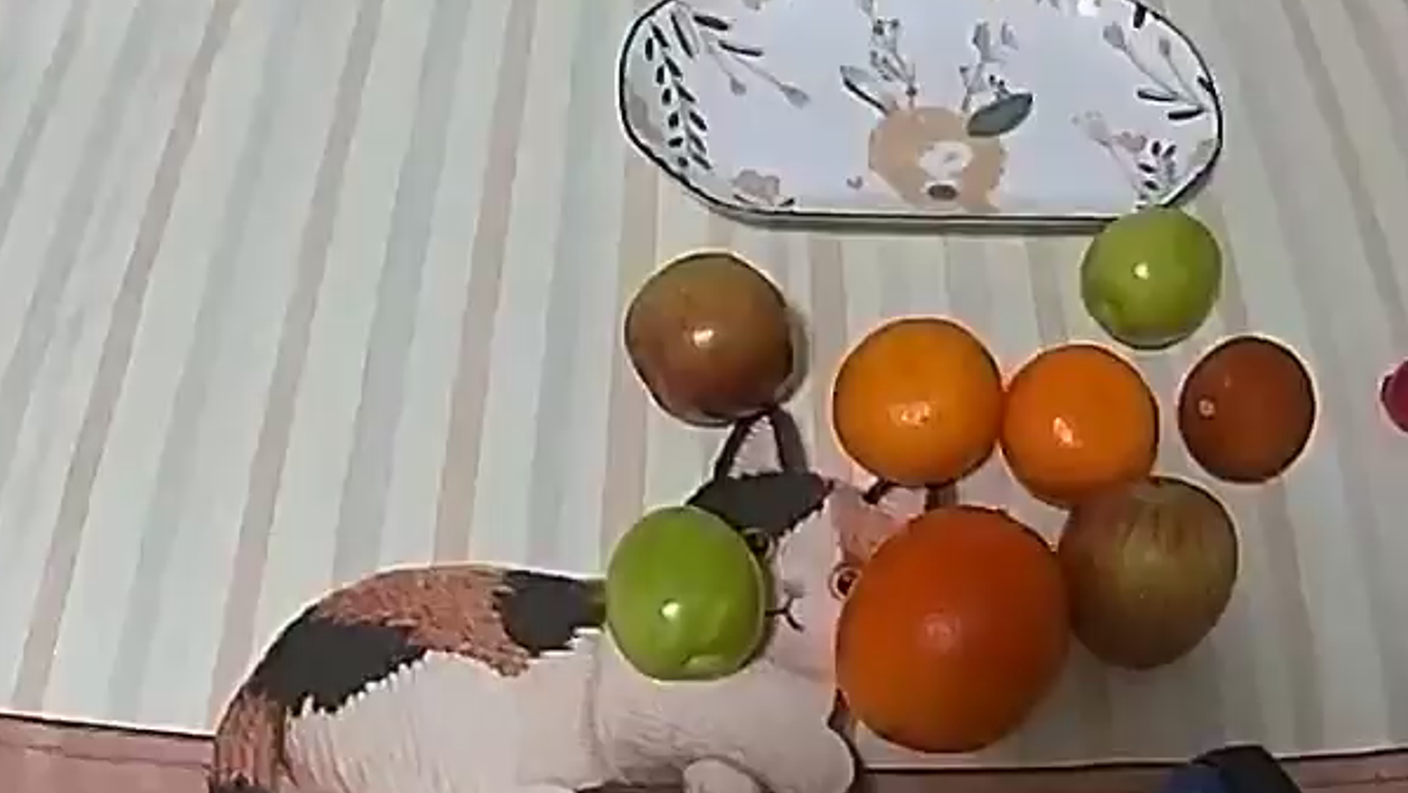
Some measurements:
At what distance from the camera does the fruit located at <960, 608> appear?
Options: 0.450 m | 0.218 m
0.450 m
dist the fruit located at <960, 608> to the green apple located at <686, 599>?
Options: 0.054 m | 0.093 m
0.093 m
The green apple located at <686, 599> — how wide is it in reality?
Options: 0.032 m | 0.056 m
0.056 m
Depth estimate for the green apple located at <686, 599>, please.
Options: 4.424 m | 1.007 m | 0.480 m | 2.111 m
0.480 m
